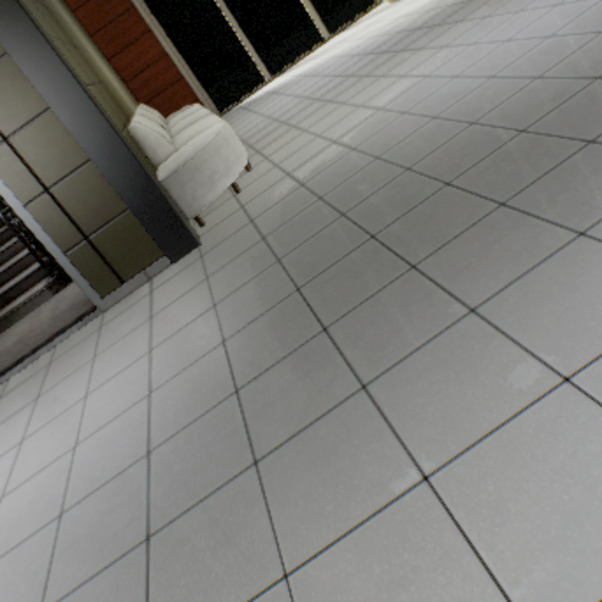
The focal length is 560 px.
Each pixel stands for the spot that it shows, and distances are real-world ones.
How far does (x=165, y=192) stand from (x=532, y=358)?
3.53 m

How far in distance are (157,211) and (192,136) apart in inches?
59.8

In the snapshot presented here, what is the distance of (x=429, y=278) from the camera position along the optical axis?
2.54 m

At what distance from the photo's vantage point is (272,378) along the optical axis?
8.58ft

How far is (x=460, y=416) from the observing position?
1897 millimetres

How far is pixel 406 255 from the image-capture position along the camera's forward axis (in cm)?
279

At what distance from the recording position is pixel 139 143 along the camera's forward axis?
17.2ft

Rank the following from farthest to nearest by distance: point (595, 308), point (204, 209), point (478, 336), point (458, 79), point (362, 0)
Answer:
point (362, 0)
point (204, 209)
point (458, 79)
point (478, 336)
point (595, 308)

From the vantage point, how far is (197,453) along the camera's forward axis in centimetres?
249

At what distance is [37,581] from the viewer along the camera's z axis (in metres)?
2.43

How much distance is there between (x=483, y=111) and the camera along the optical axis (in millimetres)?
3598

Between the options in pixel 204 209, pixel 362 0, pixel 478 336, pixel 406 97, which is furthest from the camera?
pixel 362 0

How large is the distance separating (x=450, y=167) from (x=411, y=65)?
2709 millimetres

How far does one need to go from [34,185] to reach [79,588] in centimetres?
306

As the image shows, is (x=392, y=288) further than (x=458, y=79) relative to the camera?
No

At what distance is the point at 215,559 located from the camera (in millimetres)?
2005

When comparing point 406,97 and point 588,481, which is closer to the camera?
point 588,481

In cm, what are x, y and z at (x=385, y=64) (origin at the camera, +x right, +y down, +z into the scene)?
(94, -269, 612)

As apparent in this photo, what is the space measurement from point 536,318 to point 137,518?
1.70m

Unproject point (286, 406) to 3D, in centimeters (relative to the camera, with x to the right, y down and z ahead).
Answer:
(-7, 41, 241)

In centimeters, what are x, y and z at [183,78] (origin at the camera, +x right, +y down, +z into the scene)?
(-220, -416, 975)

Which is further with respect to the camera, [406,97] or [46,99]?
[406,97]

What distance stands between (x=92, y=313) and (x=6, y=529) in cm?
231
